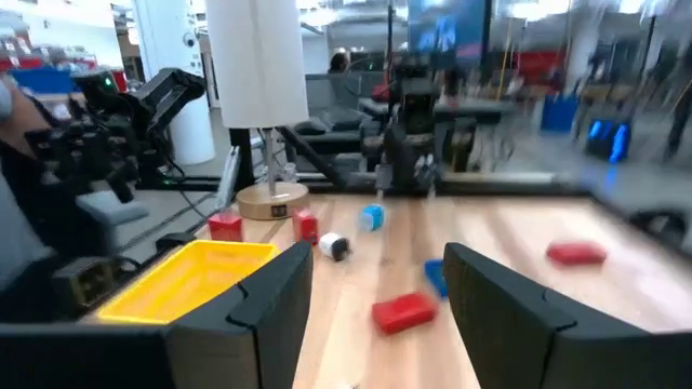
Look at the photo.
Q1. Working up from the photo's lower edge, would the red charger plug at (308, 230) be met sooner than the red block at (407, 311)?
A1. no

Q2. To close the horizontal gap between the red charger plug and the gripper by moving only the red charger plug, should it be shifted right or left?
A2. right

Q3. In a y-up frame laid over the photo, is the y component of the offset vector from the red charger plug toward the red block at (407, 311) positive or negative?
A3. negative

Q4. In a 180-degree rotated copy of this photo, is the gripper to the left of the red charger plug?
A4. yes

